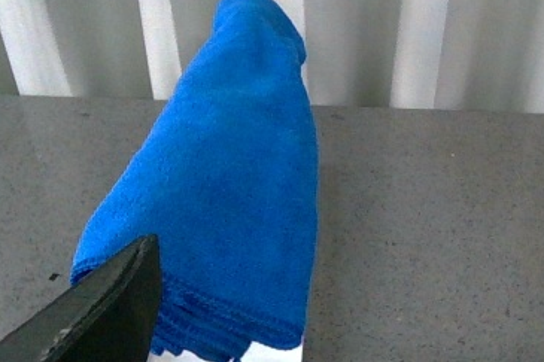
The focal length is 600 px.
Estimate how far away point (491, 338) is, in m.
0.426
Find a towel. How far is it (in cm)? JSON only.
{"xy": [219, 182], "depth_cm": 32.0}
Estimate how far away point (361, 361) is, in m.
0.405
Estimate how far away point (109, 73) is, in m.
0.730
